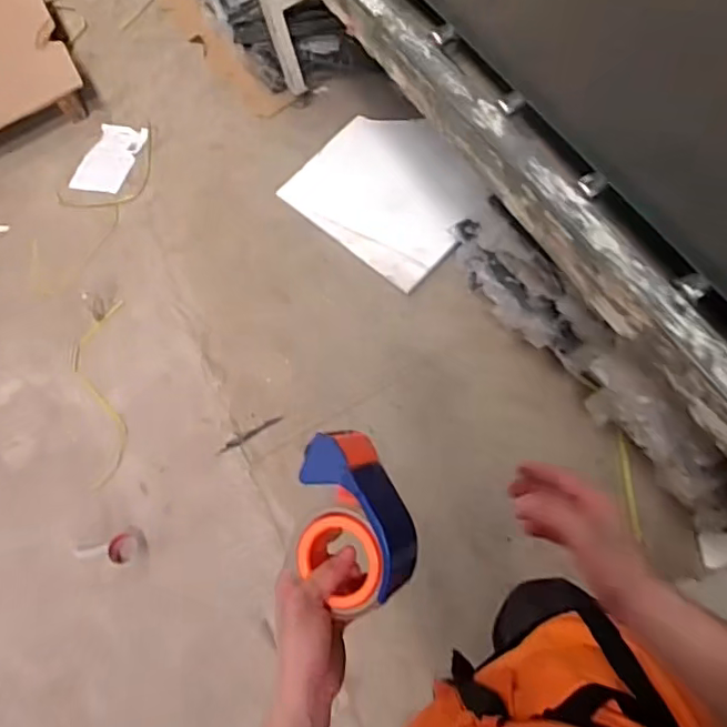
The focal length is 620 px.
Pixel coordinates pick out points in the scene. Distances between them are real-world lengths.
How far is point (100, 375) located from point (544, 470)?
157.1cm

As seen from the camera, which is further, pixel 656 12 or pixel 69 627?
pixel 69 627

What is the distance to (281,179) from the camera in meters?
2.004

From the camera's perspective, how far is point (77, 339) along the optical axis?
1873 millimetres

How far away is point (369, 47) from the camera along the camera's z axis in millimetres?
1152

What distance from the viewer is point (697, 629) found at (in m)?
0.431

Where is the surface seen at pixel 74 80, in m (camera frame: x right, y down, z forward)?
(-1.059, -1.040, 2.239)

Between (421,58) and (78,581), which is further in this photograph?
(78,581)

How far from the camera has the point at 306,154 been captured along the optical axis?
2036 mm

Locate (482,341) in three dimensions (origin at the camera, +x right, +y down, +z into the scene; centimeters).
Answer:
(31.4, -6.0, 165.3)

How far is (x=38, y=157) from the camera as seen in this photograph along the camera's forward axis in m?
2.191

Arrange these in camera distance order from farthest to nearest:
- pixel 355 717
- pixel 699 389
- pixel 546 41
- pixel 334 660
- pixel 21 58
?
pixel 21 58 → pixel 355 717 → pixel 546 41 → pixel 699 389 → pixel 334 660

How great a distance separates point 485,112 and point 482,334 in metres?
0.797

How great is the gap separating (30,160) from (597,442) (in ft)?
6.863

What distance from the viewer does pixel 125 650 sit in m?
1.484

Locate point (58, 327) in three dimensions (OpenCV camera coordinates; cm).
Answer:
(-93.4, -11.0, 188.8)

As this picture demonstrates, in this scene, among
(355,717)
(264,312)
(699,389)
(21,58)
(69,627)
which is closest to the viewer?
(699,389)

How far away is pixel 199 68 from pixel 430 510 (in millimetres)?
1832

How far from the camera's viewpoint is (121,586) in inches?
60.59

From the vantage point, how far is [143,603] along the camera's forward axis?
152.0 cm

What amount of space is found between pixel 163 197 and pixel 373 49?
3.803 feet

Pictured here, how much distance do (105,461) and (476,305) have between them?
1.090m

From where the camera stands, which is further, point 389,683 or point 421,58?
point 389,683
